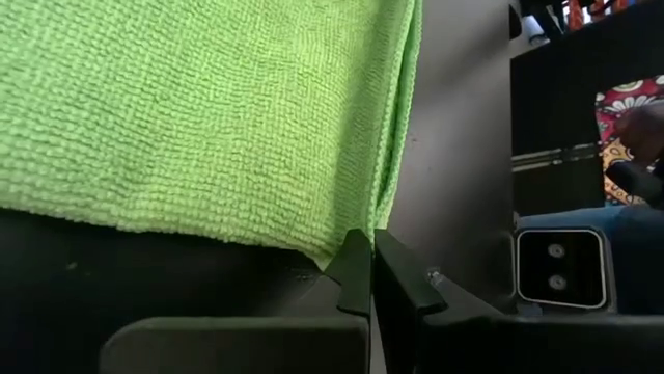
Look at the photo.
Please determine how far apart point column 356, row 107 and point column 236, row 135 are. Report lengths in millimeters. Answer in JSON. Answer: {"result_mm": 52}
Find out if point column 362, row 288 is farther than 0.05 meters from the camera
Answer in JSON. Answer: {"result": true}
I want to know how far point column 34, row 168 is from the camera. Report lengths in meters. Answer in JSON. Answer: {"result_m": 0.07}
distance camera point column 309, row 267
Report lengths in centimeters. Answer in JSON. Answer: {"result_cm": 13}
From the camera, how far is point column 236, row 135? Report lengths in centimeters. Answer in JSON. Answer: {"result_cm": 11}
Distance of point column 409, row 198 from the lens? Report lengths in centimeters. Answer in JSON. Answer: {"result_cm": 18}
